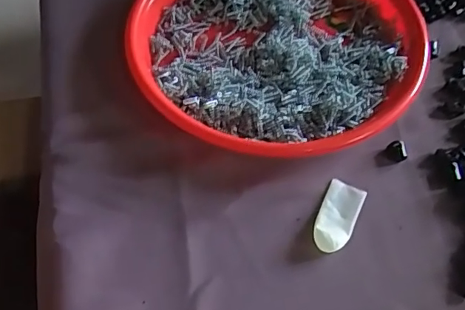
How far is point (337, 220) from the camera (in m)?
0.341
